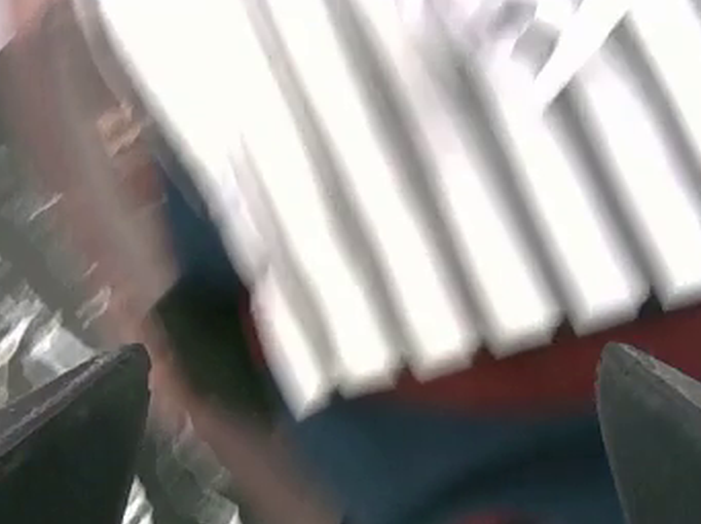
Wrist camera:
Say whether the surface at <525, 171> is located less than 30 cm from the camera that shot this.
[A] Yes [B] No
A
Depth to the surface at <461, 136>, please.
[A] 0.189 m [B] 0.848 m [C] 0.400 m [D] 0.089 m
A
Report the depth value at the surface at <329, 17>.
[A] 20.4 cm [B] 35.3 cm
A
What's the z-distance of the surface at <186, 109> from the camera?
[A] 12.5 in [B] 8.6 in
B
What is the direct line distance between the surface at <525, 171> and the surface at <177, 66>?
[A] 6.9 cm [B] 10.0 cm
B
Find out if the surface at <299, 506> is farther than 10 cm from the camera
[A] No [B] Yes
B
